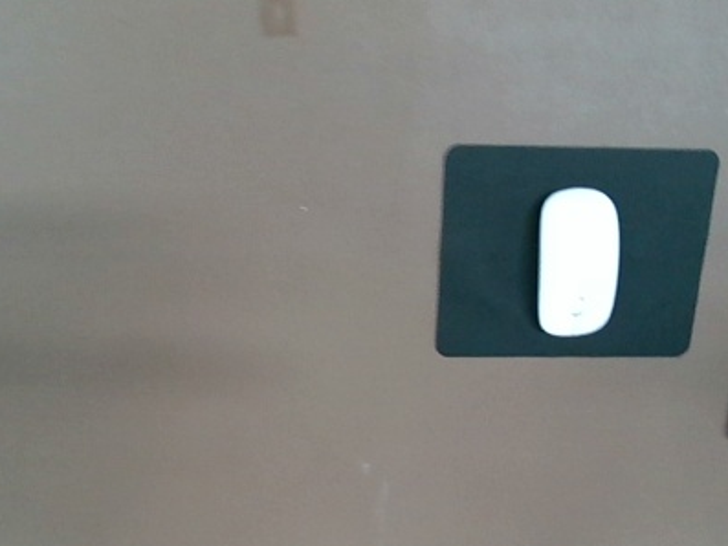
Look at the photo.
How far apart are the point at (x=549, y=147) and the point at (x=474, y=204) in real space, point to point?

0.067 m

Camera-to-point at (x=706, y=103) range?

0.532 m

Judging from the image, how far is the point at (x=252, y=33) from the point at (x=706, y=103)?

0.329 m

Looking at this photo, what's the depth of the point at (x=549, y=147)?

0.532 m

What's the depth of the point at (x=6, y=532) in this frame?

0.569 m

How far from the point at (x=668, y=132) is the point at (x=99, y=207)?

0.419 m

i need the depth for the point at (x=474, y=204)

0.537 m

